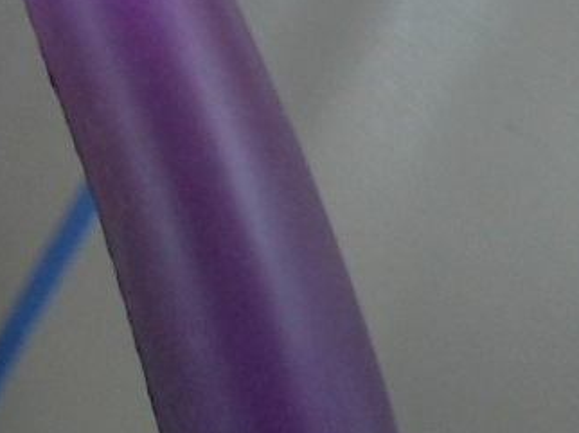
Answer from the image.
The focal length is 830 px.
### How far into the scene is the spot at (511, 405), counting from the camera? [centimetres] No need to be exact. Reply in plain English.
From the viewpoint of this photo, the spot at (511, 405) is 30 centimetres away.

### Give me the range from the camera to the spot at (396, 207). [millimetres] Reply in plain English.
The spot at (396, 207) appears at a camera distance of 298 millimetres.

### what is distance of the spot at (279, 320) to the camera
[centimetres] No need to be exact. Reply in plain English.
The distance from the camera to the spot at (279, 320) is 10 centimetres.

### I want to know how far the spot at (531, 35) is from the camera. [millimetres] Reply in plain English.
In this image, the depth of the spot at (531, 35) is roughly 316 millimetres.

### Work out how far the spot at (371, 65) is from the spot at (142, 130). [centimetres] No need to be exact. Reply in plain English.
The estimated distance from the spot at (142, 130) to the spot at (371, 65) is 21 centimetres.

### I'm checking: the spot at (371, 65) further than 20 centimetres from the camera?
yes

